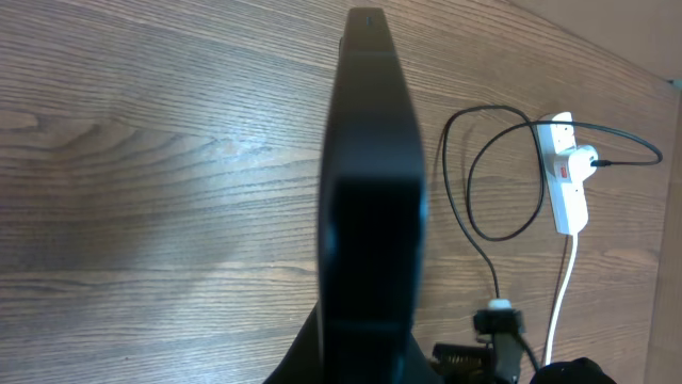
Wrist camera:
[request] Need to know the nearer one: the point at 102,181 or the point at 292,339.
[reply] The point at 102,181
[request] Distance of the point at 297,239 from camera < 0.55m? Write 1 for yes and 0 for no.
[reply] 1
[request] the depth at the point at 579,210?
[reply] 0.581m
[request] Find the depth of the point at 448,289.
[reply] 0.487m
[request] what depth is the point at 242,140 at
[reply] 0.339m
[request] Calculate the distance from the point at 605,239 to the point at 297,239.
[reply] 0.649m
